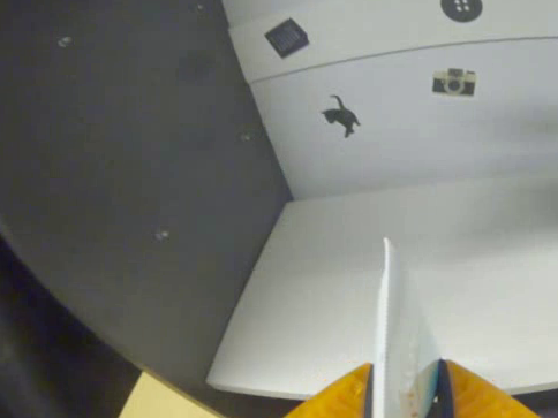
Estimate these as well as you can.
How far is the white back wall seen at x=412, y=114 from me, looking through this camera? 367 mm
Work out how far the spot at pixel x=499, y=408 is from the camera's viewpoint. 84 mm
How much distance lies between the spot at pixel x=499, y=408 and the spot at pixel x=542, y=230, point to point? 234 mm
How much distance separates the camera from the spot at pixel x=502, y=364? 176 mm
